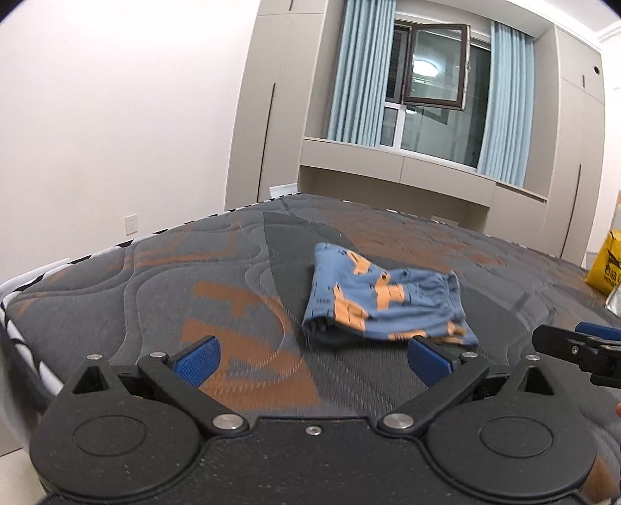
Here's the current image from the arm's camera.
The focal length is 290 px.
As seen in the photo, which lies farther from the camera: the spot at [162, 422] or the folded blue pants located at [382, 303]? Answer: It would be the folded blue pants located at [382, 303].
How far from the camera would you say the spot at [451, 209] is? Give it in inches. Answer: 82.4 in from the camera.
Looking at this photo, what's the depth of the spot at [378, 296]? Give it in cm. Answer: 35.7 cm or so.
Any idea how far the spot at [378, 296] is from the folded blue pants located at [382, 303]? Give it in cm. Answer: Just about 1.1 cm.
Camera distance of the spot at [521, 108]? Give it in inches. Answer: I'd say 68.3 in.
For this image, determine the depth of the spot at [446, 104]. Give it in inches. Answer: 74.1 in.
